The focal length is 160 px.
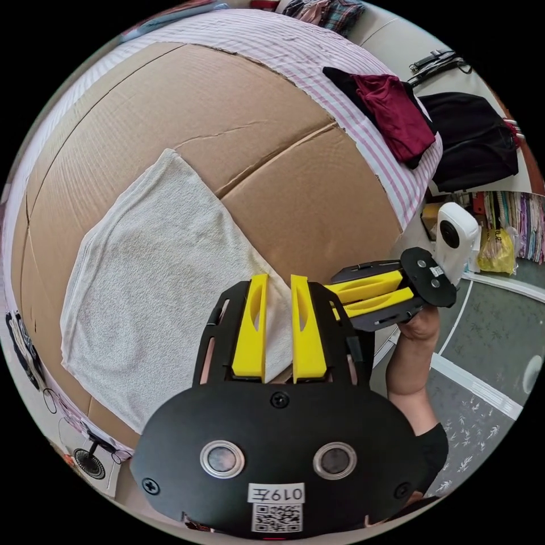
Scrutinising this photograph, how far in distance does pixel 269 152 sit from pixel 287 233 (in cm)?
14.6

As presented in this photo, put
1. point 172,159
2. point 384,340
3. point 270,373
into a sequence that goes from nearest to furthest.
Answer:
point 172,159
point 270,373
point 384,340

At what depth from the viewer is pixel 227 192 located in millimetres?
221

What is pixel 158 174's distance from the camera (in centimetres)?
17.8

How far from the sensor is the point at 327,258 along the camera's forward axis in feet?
0.926

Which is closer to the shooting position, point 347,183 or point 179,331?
point 179,331

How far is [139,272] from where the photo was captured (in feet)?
0.641

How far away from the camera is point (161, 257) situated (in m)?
0.202

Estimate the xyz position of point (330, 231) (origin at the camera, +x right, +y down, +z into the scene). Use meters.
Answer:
(0.100, -0.082, 0.274)

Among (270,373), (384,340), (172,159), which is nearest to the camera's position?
(172,159)

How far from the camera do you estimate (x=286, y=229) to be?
0.254 meters

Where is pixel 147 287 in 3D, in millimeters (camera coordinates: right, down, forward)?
(-200, 16, 201)

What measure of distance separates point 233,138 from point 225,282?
9.51 inches

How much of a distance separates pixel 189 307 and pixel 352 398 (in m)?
0.229

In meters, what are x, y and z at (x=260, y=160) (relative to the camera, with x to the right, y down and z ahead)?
(-0.025, -0.192, 0.222)

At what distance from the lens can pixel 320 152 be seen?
0.241 meters

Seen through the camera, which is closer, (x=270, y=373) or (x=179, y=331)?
(x=179, y=331)

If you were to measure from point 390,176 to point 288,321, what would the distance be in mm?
437

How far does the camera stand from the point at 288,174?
237mm

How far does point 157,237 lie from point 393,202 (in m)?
0.507

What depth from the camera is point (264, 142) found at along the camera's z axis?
0.216 meters

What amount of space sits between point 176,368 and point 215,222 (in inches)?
9.95
